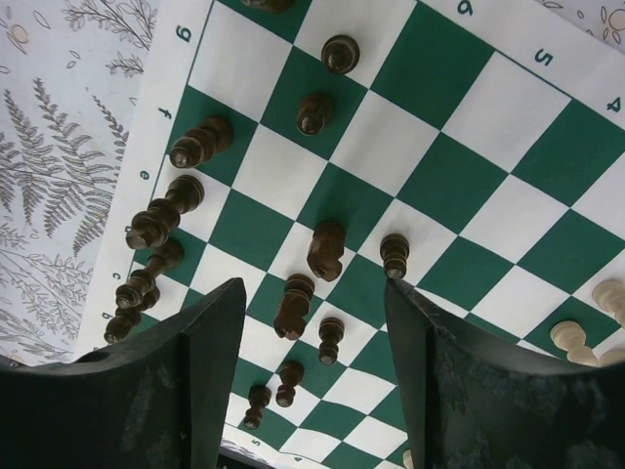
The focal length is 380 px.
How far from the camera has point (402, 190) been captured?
0.185 metres

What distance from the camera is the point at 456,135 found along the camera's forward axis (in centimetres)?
17.0

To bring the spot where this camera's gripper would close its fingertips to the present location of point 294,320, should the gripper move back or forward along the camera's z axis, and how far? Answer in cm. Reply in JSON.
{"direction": "forward", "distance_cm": 4.3}

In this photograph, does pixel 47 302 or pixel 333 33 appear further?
pixel 47 302

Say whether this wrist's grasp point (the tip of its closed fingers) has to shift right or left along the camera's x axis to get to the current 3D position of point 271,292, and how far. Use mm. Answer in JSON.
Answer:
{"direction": "left", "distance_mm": 24}

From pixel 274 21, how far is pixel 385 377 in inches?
8.35

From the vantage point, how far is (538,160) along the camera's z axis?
6.71 inches

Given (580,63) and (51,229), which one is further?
(51,229)

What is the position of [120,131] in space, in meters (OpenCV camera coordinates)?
(-0.098, -0.054, 0.190)

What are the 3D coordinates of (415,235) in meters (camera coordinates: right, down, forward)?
(0.051, -0.001, 0.196)

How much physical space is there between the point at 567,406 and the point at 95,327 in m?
0.284

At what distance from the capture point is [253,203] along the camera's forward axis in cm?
19.9

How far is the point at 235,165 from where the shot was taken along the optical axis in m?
0.190

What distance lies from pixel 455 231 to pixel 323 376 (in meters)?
0.131

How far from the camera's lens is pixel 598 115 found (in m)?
0.159

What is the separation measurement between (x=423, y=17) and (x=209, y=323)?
14.0 cm

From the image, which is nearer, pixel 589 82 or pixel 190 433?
pixel 190 433

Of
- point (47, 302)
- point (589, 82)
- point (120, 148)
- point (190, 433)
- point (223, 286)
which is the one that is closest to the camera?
point (190, 433)

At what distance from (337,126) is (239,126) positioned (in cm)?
4.6

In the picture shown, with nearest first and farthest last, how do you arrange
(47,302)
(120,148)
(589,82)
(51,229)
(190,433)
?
(190,433), (589,82), (120,148), (51,229), (47,302)

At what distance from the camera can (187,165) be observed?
15.0 centimetres

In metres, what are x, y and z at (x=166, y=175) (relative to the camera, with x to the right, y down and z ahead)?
(-0.078, -0.033, 0.198)

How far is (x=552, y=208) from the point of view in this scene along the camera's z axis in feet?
0.592

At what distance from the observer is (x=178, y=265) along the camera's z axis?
0.736ft

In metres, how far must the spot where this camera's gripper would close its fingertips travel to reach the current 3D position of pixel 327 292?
0.073

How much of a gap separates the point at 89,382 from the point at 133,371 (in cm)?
1.3

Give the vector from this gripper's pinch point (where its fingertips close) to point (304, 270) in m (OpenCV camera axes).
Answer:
(-0.005, -0.002, 0.065)
